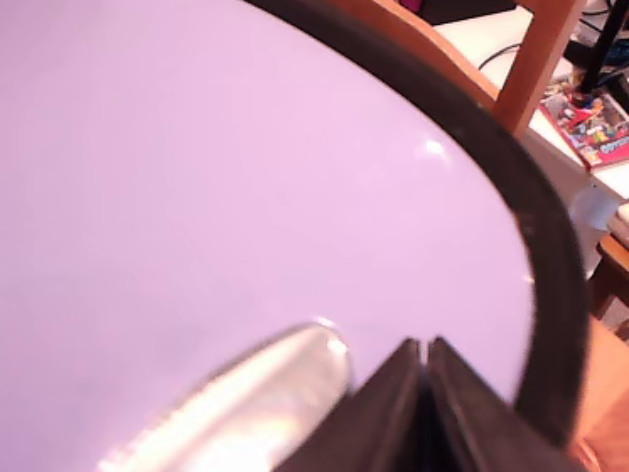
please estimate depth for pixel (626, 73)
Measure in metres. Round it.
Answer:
1.31
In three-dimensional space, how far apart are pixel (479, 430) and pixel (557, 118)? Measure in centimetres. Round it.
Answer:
121
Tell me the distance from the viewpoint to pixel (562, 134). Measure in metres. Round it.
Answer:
1.20
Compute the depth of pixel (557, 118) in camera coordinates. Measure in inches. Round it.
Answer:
48
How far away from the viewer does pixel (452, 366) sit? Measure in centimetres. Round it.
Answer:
12
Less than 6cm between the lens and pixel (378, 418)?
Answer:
no
